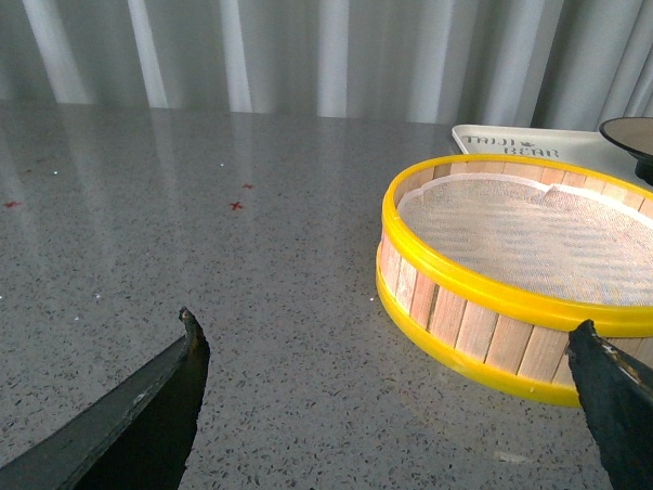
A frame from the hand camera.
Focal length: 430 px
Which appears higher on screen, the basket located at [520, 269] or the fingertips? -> the basket located at [520, 269]
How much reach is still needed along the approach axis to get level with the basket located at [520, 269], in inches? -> 7.1
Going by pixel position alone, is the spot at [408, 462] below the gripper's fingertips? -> yes
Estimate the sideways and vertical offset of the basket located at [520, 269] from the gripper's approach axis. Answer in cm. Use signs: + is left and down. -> -11.5, 9.3
